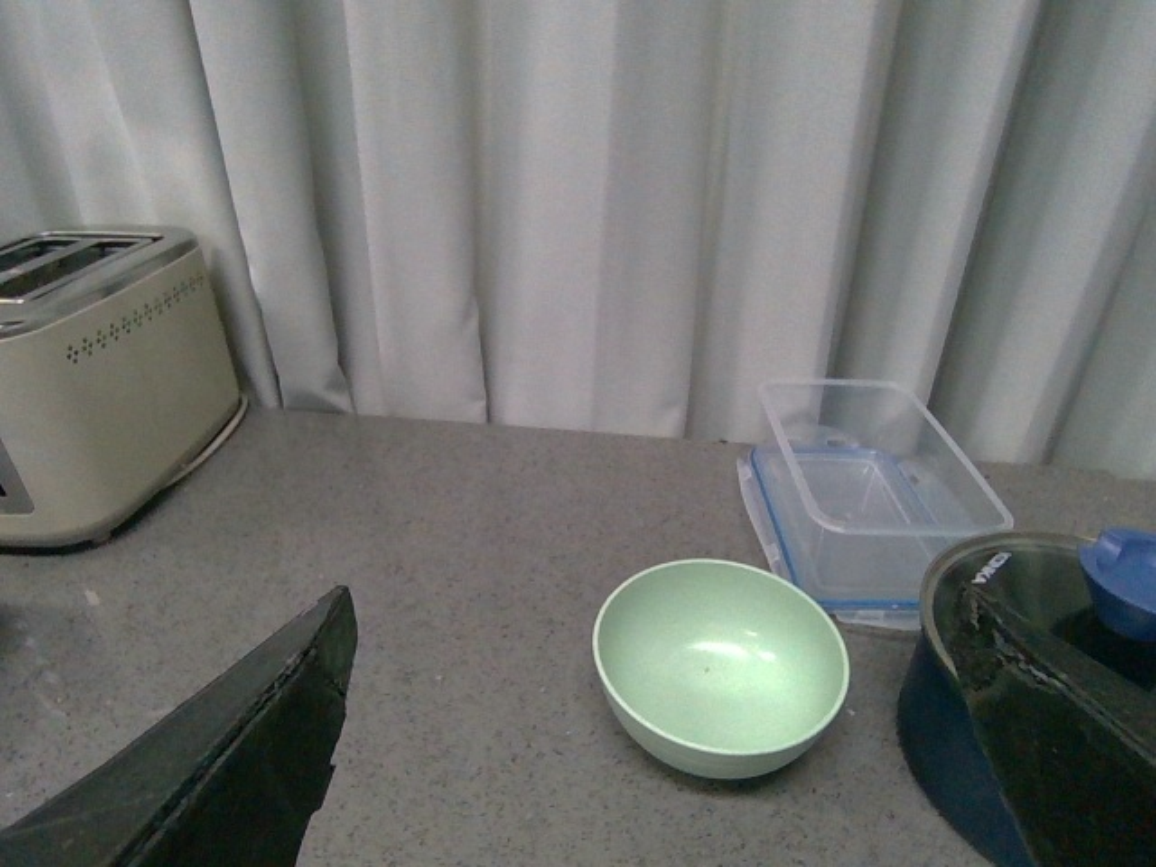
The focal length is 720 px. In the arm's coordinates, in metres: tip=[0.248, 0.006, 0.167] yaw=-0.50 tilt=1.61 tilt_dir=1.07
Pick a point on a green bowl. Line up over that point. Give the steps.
Green bowl: at (721, 667)
Spot straight below the gripper: below the image
Gap right in the image ≈ 0.073 m
Gap up in the image ≈ 0.242 m
Image right, in the arm's axes = (cos(yaw), sin(yaw)) = (cos(-0.50), sin(-0.50)) = (0.878, -0.479)
Image up, in the arm's axes = (-sin(yaw), cos(yaw)) = (0.479, 0.878)
Move = gap right × image right + gap up × image up = 0.073 × (0.878, -0.479) + 0.242 × (0.479, 0.878) = (0.180, 0.178) m
New position = tip + move = (0.248, 0.006) + (0.180, 0.178) = (0.428, 0.184) m
Length of the move = √(0.180² + 0.178²) = 0.253 m
Lined up before moving (within 0.02 m)? 0.253 ≥ 0.02, so no
